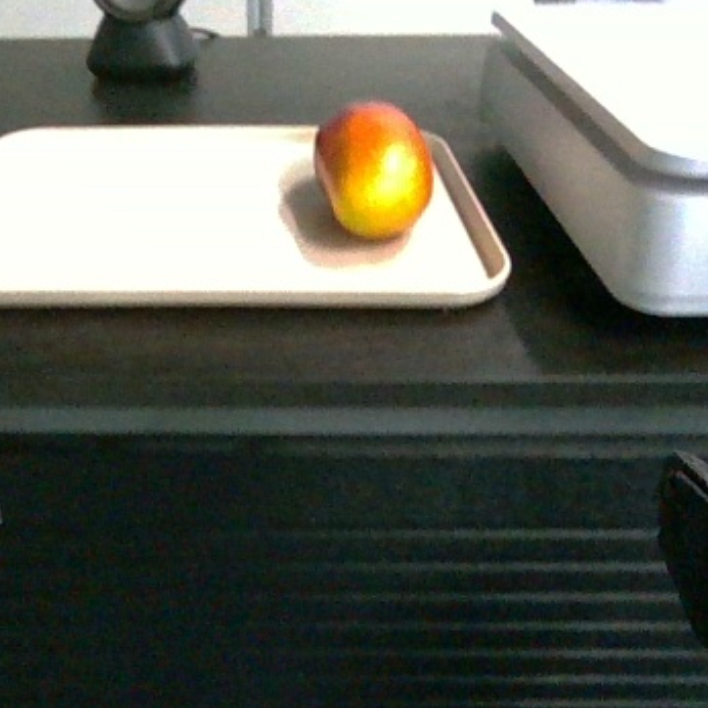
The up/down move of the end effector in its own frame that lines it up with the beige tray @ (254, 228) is 133 mm down.
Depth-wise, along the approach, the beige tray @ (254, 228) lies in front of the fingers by 345 mm.
